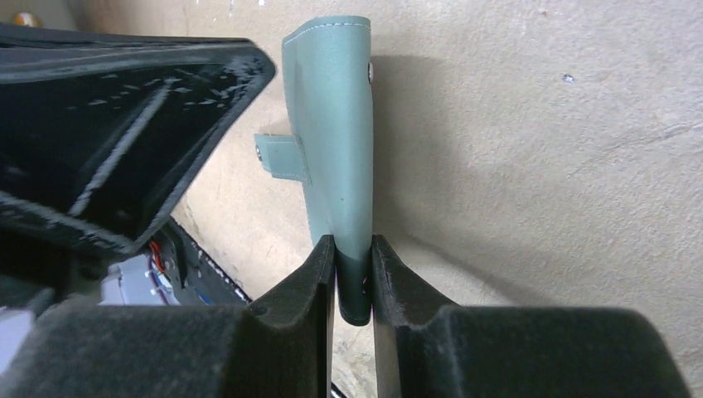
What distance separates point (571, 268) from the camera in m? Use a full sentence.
In camera coordinates, point (571, 268) has a depth of 0.115m.
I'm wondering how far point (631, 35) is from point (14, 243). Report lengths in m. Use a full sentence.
As the crow flies, point (14, 243) to point (631, 35) is 0.175m.
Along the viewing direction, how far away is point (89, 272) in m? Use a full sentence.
From the lens, point (89, 272) is about 0.111m away.
